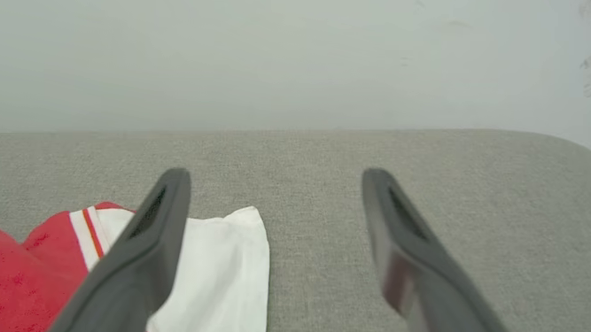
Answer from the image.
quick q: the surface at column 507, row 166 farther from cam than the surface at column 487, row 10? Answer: no
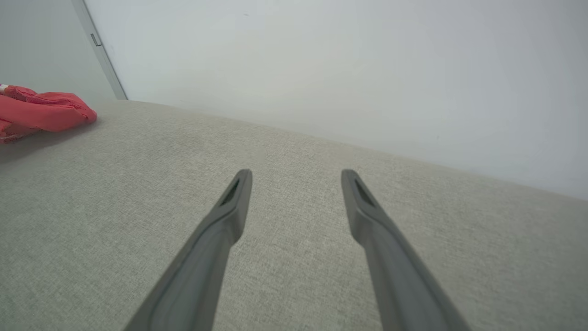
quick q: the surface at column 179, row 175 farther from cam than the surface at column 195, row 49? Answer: no
